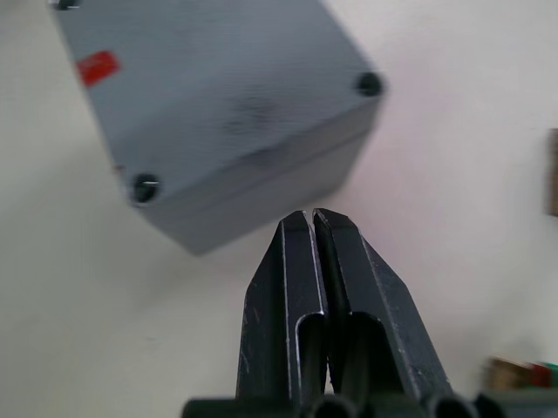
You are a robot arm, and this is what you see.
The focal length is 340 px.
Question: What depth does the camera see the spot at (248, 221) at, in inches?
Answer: 4.6 inches

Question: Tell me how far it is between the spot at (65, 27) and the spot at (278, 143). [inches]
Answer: 2.9 inches

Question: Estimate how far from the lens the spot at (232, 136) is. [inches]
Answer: 3.3 inches

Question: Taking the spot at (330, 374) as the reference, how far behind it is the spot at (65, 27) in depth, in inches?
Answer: 1.2 inches

